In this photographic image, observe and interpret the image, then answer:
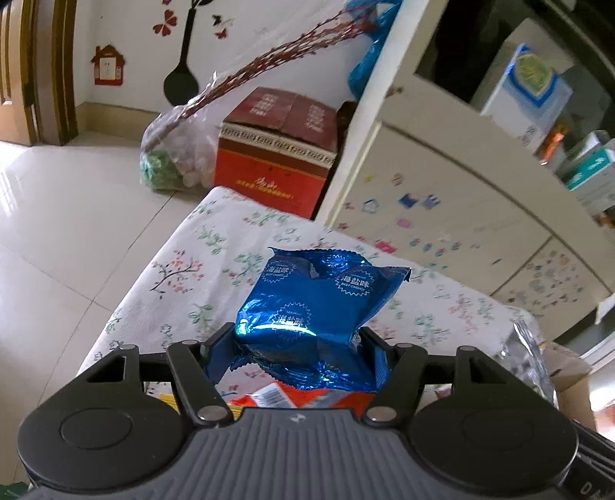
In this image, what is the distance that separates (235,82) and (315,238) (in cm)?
48.6

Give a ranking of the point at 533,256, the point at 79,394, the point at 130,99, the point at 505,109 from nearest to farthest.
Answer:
the point at 79,394 → the point at 505,109 → the point at 533,256 → the point at 130,99

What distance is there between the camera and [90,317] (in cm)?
44.8

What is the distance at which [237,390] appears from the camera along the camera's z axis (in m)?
0.200

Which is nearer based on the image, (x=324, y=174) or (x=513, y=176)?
(x=513, y=176)

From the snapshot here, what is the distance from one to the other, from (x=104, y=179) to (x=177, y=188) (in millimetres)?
253

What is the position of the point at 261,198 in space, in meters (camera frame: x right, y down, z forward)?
(-0.073, -0.128, 0.548)

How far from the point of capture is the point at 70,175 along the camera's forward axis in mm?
649

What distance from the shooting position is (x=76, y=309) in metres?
0.445

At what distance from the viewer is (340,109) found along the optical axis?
0.638 m

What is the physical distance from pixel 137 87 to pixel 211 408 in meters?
1.019

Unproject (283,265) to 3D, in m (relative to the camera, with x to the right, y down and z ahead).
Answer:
(-0.008, 0.001, 0.150)

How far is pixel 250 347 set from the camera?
11.8cm

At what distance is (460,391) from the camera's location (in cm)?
6.3

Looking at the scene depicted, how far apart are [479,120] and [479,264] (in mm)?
193

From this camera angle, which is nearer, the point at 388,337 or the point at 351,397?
the point at 351,397

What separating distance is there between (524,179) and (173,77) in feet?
2.932

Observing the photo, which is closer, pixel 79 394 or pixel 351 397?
pixel 79 394

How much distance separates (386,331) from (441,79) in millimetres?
283

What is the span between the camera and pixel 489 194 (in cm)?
25.7

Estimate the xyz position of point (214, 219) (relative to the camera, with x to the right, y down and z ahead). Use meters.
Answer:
(-0.093, -0.049, 0.304)

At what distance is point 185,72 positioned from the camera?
653 millimetres

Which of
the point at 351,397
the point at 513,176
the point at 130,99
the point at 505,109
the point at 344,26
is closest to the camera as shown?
the point at 351,397
